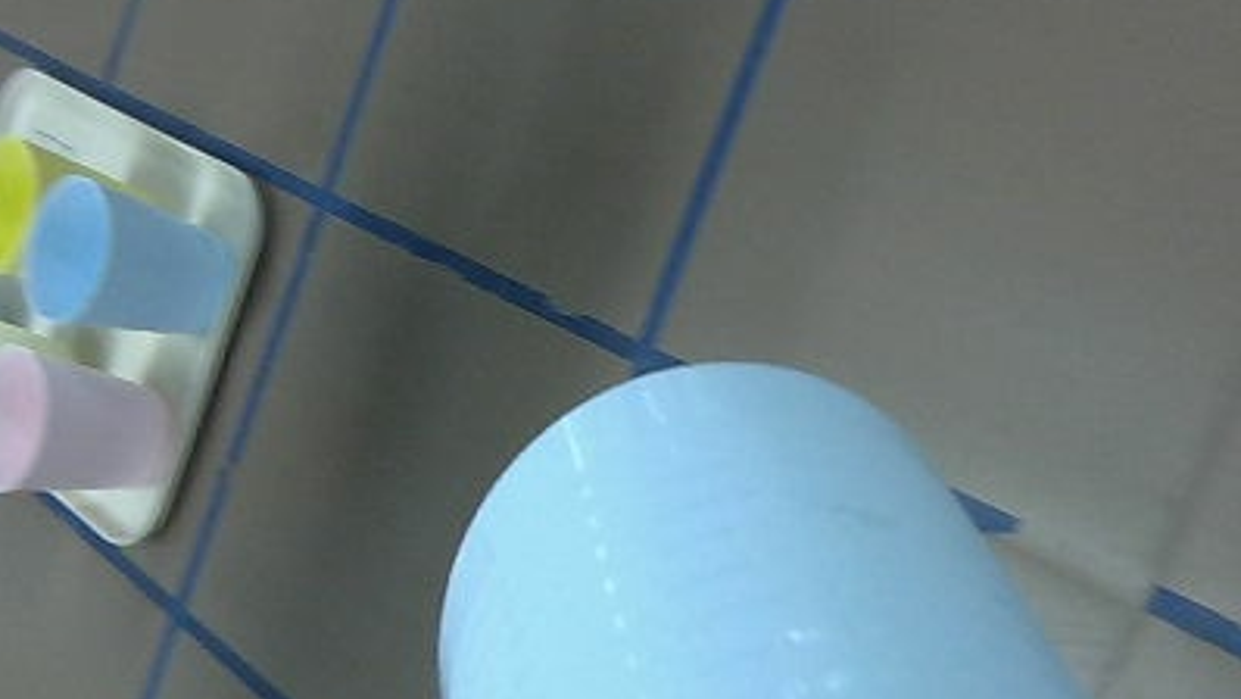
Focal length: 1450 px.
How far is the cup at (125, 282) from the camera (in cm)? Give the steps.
Actual span ≈ 6.6 cm
Opposite edges: (112, 327), (148, 204)
Span in the image = √((148 - 112)² + (327 - 204)²) = 128 px
Depth = focal length · actual span / span in the image = 1450 · 6.6 / 128 = 74.8 cm
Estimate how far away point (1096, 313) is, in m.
0.498
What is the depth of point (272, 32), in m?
0.806
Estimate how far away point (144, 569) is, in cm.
81.1
